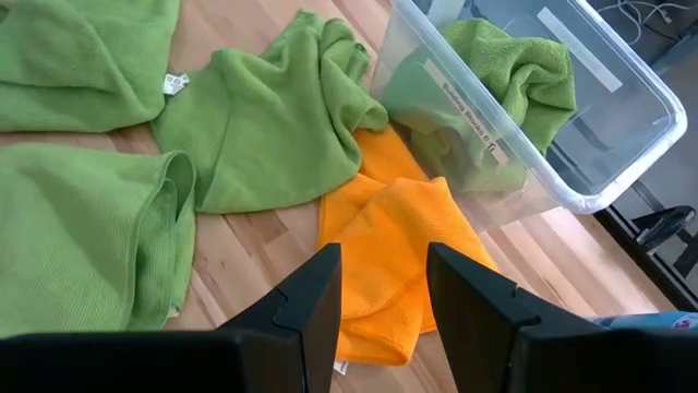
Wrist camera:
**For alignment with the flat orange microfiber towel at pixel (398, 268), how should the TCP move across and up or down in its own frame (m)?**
0.030 m right, 0.122 m down.

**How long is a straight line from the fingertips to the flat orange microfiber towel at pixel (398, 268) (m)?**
0.229 m.

